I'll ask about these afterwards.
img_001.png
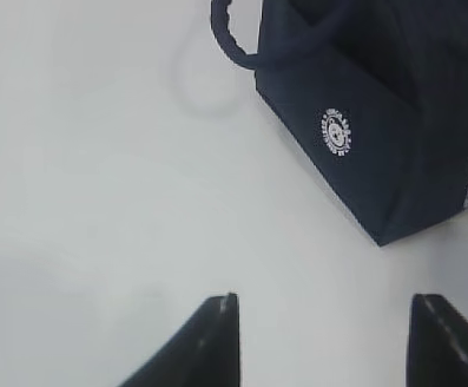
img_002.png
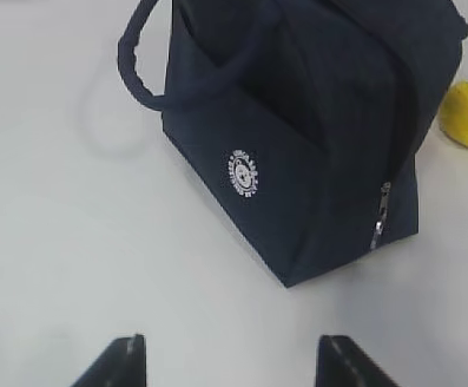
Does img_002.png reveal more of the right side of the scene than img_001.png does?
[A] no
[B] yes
B
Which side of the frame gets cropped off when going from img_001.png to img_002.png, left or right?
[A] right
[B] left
B
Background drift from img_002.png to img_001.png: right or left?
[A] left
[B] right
B
